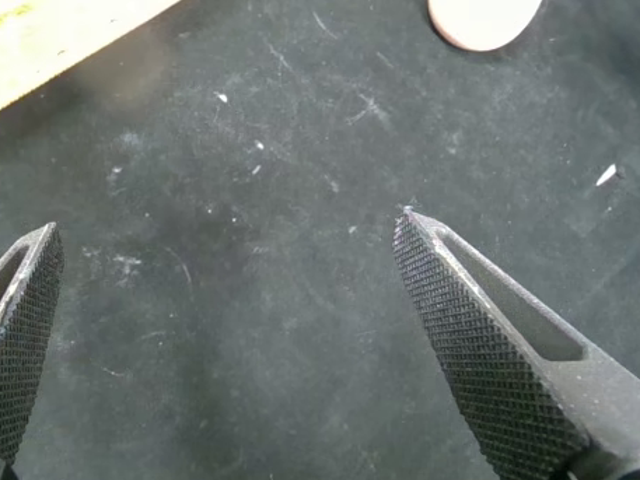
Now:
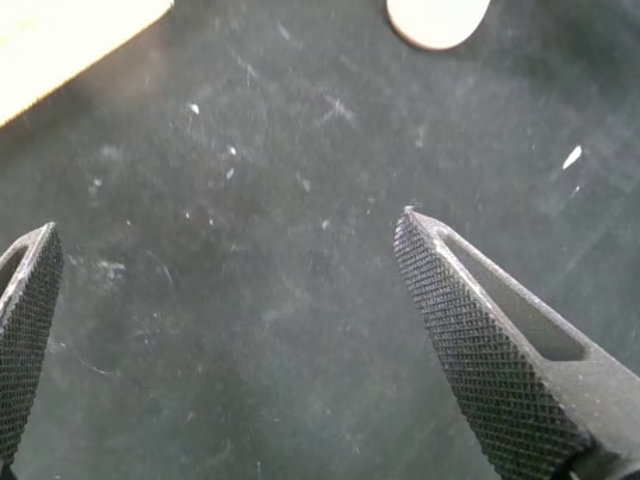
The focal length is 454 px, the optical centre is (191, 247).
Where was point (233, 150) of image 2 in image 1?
[260, 145]
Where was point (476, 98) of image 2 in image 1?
[513, 106]
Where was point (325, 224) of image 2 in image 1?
[352, 229]
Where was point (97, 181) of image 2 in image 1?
[116, 169]
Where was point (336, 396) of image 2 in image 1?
[354, 411]
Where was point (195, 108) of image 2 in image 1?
[223, 97]
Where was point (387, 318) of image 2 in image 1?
[410, 332]
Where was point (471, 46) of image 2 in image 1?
[511, 51]
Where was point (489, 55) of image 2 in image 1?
[529, 61]
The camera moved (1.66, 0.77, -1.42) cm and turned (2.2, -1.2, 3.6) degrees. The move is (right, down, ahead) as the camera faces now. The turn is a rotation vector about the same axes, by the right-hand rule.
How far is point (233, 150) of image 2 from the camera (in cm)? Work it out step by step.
In image 1: (260, 145)
Lens distortion: small
Without the rotation = (260, 145) rotated by (-2.2, 1.2, -3.6) degrees = (263, 158)
Parallax in x = 263 - 233 = 30 px
Pixels from centre = 263 - 191 = 72 px
Depth = (focal length × move right - pixels from centre × move ahead) / parallax = (454 × 1.66 - 72 × (-1.42)) / 30 = (753.64 - (-102.24)) / 30 = 855.88 / 30 = 28.5 cm
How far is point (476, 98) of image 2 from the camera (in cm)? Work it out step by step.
In image 1: (513, 106)
Lens distortion: small
Without the rotation = (513, 106) rotated by (-2.2, 1.2, -3.6) degrees = (514, 103)
Parallax in x = 514 - 476 = 38 px
Pixels from centre = 514 - 191 = 323 px
Depth = (focal length × move right - pixels from centre × move ahead) / parallax = (454 × 1.66 - 323 × (-1.42)) / 38 = (753.64 - (-458.66)) / 38 = 1212.3 / 38 = 31.9 cm
